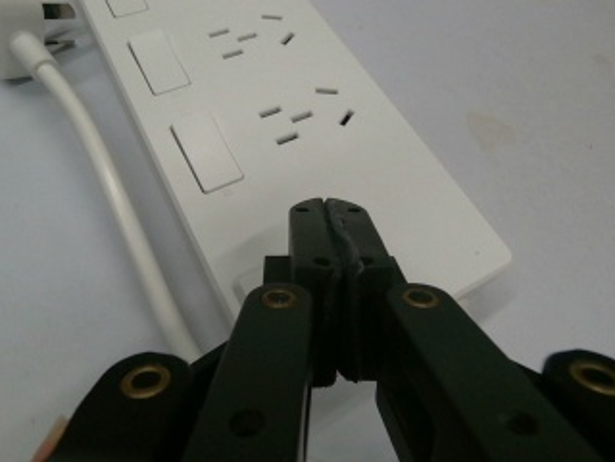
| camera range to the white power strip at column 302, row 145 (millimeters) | 139 |
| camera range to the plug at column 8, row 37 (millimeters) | 148 |
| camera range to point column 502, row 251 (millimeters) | 129 |
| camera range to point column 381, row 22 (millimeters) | 211 |
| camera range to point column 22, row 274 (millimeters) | 134 |
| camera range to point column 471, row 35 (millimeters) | 214 |
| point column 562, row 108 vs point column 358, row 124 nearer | point column 358, row 124 |
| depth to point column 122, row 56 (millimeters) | 149 |
